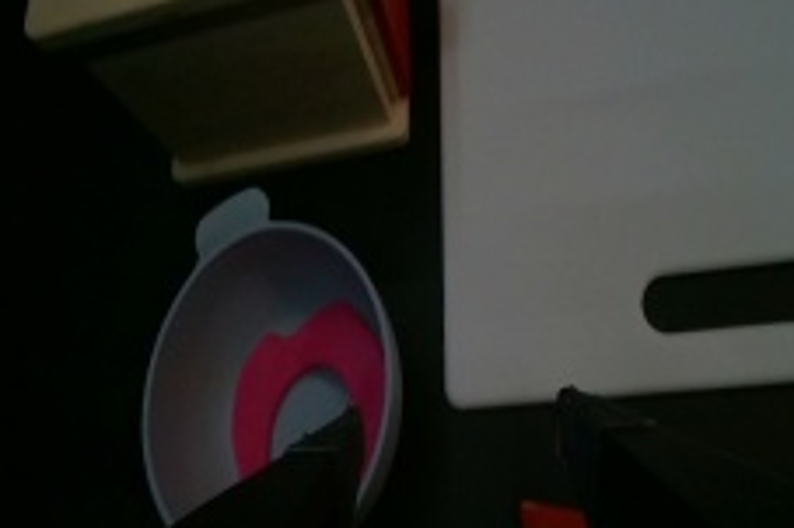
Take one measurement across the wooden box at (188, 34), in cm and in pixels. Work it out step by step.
Actual size ≈ 18.0 cm
Endpoints: (29, 34), (407, 34)
Size in pixels = 407 − 29 = 378 px
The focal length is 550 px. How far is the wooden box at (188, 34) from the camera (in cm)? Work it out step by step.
Depth = focal length × actual size ÷ size in pixels = 550 × 18.0 ÷ 378 = 26.2 cm
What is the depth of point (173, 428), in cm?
26.8
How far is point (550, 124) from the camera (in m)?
0.302
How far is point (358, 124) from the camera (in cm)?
32.2
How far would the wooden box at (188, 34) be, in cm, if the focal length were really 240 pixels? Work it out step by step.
Depth = focal length × actual size ÷ size in pixels = 240 × 18.0 ÷ 378 = 11.4 cm
